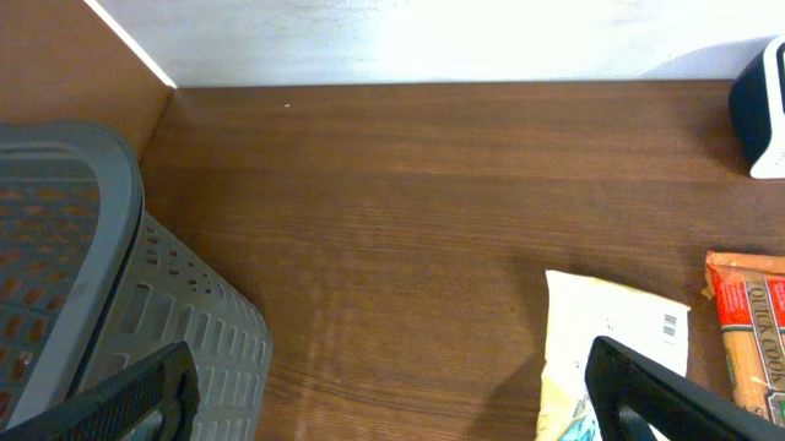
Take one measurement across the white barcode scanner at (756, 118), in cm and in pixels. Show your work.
Real size ≈ 12.2 cm
Edges: (756, 56), (756, 177)
Size in pixels = 177 − 56 = 121 px
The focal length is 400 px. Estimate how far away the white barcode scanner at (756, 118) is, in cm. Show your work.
Depth = focal length × real size ÷ size in pixels = 400 × 12.2 ÷ 121 = 40.3 cm
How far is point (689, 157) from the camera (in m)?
0.451
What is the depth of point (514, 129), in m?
0.508
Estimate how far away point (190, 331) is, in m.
0.269
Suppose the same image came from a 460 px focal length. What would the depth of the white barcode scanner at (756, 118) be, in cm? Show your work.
Depth = focal length × real size ÷ size in pixels = 460 × 12.2 ÷ 121 = 46.4 cm
